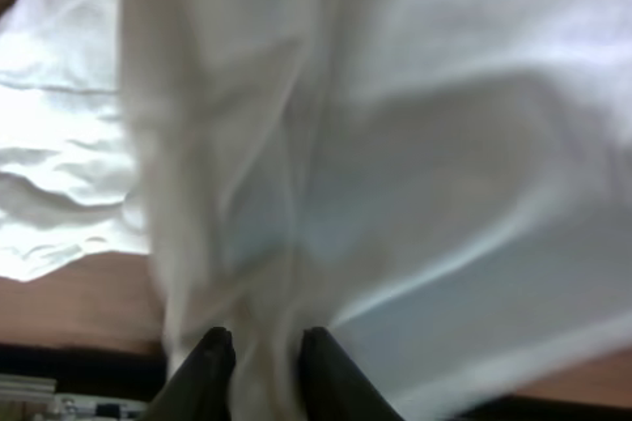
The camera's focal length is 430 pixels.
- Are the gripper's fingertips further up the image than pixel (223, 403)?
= yes
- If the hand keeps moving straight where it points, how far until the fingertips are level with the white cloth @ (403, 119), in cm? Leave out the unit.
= 7.5
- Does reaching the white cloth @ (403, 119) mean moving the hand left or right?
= right
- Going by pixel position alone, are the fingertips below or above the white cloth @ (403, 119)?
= below
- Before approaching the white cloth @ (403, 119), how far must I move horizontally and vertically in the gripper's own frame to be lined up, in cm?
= 4.8 right, then 3.1 up
